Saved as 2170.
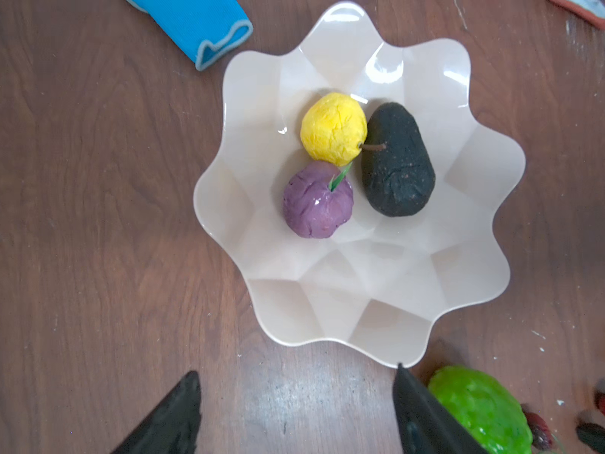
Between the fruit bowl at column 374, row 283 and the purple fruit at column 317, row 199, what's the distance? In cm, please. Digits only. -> 8.7
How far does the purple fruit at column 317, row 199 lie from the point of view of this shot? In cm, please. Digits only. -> 19.8
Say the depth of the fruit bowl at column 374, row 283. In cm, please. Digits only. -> 22.3
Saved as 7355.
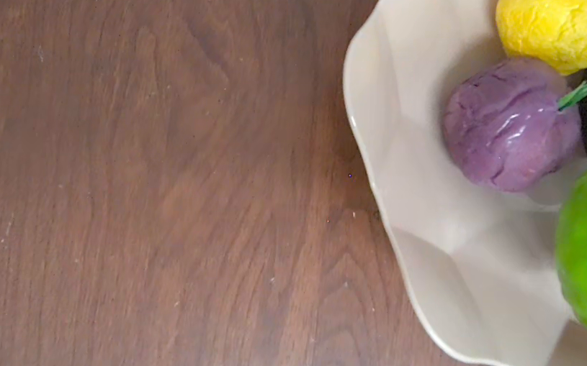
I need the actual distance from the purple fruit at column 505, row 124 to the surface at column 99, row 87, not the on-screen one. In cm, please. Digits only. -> 19.2
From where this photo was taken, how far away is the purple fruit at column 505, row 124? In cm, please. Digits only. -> 21.1
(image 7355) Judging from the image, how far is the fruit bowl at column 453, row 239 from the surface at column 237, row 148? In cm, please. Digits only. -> 11.4
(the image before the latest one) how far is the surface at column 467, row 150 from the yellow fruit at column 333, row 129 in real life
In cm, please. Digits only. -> 13.3
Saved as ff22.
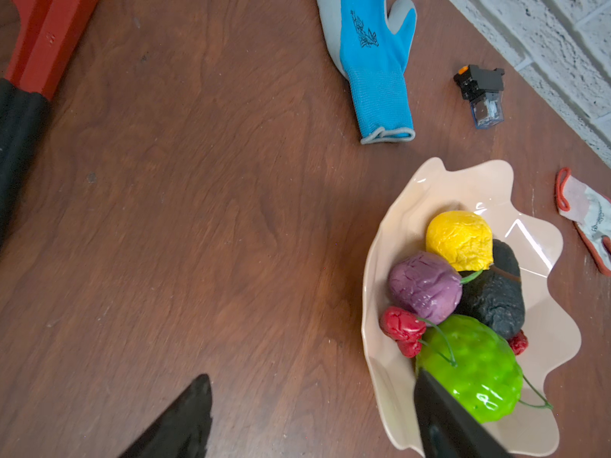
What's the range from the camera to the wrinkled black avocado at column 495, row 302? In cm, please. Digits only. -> 22.7
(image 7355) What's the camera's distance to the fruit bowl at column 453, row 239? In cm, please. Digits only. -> 22.9
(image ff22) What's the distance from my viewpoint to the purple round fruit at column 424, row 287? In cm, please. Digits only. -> 20.1
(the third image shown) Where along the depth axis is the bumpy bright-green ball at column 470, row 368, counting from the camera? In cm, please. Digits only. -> 18.5
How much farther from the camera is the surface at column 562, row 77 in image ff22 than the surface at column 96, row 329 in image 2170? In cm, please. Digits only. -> 20.5
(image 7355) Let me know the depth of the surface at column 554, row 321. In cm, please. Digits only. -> 22.6
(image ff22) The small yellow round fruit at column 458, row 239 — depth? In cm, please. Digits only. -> 22.0
